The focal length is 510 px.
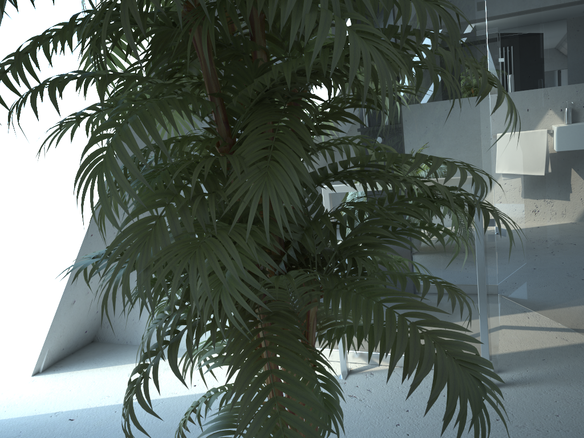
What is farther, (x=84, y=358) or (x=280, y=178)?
(x=84, y=358)

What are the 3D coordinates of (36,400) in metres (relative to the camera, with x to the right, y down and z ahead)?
(-1.20, 0.85, 2.38)

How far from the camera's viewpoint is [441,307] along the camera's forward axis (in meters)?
2.17

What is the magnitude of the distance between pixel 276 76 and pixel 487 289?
166 cm

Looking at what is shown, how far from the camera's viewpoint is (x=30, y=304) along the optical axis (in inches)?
99.8

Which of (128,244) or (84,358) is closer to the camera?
(128,244)

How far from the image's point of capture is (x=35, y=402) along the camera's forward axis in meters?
2.36

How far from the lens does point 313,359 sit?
3.00 ft

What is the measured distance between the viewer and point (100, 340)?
119 inches

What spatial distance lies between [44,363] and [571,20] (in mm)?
3030

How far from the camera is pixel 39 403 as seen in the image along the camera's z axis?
2.35 metres

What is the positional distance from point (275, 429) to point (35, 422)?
165 cm

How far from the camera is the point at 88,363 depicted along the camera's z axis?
274cm

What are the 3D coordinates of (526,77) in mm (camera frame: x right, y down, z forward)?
(1171, -709, 2530)

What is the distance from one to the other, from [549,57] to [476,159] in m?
0.78

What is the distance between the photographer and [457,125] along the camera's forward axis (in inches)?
78.8

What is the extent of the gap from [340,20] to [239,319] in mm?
471

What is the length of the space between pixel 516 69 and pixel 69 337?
9.05 ft

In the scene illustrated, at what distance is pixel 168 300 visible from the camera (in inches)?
39.5

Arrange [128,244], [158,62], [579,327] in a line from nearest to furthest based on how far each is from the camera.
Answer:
[128,244], [158,62], [579,327]

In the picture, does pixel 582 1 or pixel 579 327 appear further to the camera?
pixel 579 327

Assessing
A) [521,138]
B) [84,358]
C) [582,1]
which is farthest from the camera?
[84,358]

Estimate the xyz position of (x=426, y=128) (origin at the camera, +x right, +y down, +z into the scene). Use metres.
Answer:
(0.55, -0.37, 2.05)
